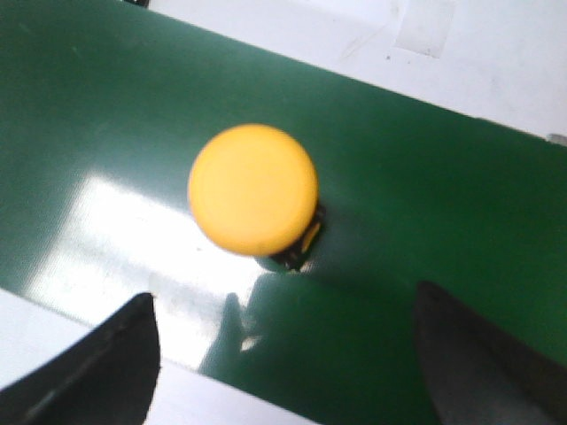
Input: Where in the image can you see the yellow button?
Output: (253, 189)
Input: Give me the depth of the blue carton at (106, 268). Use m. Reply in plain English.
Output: This photo doesn't show any blue carton.
